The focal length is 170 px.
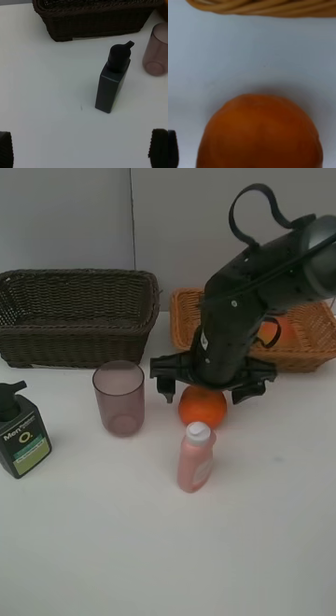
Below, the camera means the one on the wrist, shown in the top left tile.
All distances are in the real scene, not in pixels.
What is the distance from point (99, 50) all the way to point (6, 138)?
44.0 centimetres

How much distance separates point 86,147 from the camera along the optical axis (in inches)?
13.66

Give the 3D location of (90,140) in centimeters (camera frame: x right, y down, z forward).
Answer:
(1.2, 11.3, 35.6)

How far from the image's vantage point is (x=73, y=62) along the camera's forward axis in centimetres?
47.5

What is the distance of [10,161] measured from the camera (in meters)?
0.098

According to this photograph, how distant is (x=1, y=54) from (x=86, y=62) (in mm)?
246

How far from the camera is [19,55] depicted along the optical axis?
0.482m

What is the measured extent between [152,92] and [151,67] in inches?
2.38

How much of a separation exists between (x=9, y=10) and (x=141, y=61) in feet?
1.610

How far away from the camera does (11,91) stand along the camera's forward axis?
0.413 meters

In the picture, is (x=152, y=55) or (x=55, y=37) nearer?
(x=152, y=55)

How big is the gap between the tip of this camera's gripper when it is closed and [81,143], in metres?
0.263

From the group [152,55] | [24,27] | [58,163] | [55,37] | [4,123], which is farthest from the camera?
[24,27]

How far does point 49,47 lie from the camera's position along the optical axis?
0.504 metres

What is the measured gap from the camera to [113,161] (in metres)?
0.334

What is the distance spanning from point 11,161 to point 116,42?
481 mm

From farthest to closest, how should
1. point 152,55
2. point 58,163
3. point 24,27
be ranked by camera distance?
point 24,27
point 152,55
point 58,163

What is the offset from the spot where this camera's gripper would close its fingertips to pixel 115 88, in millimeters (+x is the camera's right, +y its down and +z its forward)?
(57, -25, 217)

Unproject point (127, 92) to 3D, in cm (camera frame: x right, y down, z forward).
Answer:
(10.3, 2.0, 42.5)

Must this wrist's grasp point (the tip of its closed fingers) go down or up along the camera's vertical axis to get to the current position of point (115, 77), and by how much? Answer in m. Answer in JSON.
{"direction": "up", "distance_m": 0.043}

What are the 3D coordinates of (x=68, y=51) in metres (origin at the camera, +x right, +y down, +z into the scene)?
(-0.046, -0.093, 0.497)

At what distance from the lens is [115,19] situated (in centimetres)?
47.0

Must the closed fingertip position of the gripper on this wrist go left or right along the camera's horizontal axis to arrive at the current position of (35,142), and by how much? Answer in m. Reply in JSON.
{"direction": "left", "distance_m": 0.097}

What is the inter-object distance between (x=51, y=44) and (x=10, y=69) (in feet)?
0.460

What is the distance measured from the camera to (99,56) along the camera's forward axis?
19.31 inches

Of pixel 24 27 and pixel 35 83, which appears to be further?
pixel 24 27

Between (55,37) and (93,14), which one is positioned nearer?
(93,14)
